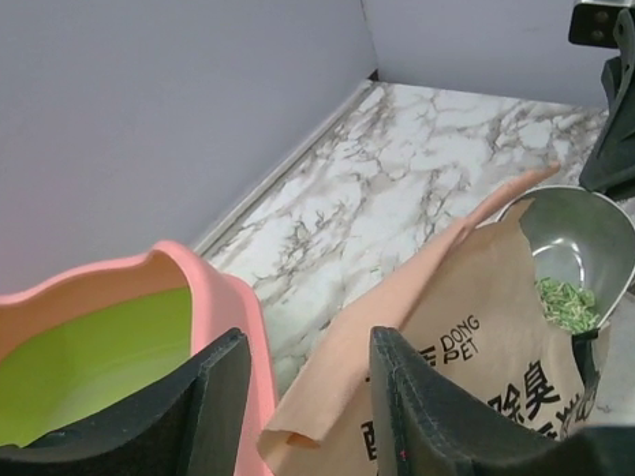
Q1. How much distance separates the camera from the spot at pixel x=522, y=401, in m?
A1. The camera is separated from the spot at pixel x=522, y=401 by 0.233 m.

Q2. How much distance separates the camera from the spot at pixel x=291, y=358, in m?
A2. The camera is separated from the spot at pixel x=291, y=358 by 0.516 m.

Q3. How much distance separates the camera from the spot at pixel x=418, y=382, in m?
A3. The camera is separated from the spot at pixel x=418, y=382 by 0.098 m.

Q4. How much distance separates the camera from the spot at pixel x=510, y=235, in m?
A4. The camera is separated from the spot at pixel x=510, y=235 by 0.244 m.

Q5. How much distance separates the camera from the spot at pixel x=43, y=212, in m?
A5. The camera is separated from the spot at pixel x=43, y=212 by 0.532 m.

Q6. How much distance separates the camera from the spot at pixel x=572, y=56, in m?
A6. The camera is separated from the spot at pixel x=572, y=56 by 0.692 m.

